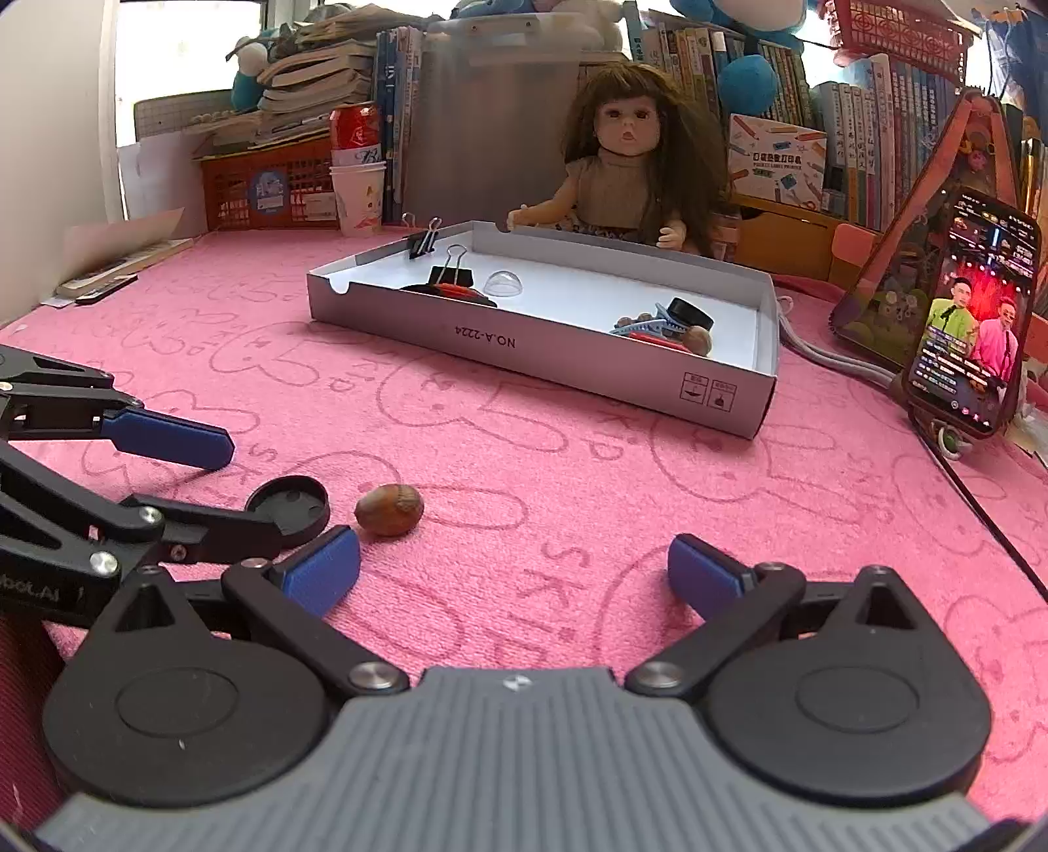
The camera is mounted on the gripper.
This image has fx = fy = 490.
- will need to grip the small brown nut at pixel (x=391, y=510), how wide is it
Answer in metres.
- 0.024 metres.
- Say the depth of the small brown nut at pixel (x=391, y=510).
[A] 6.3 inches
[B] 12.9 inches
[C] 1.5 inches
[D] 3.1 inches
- A
